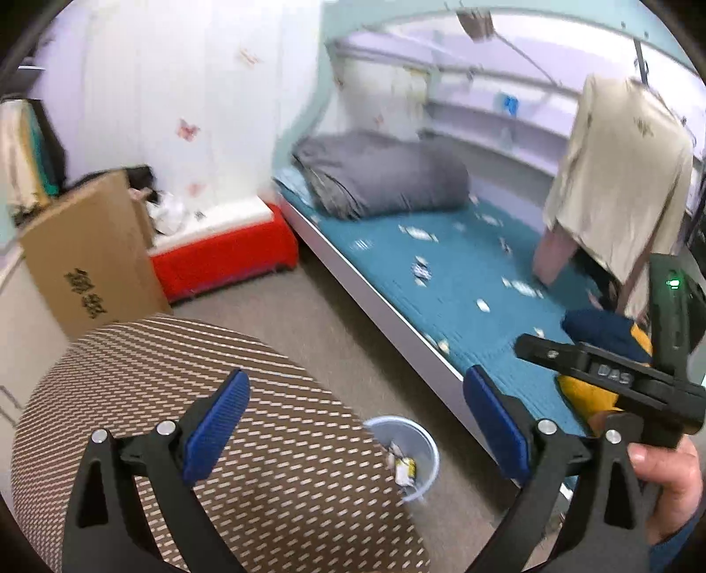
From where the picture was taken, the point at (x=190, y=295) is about 1.264 m away.
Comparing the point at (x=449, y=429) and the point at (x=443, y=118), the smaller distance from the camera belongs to the point at (x=449, y=429).
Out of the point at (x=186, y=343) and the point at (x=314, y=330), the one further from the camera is the point at (x=314, y=330).
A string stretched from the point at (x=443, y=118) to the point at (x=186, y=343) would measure 2.047 m.
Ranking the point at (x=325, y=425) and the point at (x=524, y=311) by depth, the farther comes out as the point at (x=524, y=311).
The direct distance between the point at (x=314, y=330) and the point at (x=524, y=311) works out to 0.892 m.
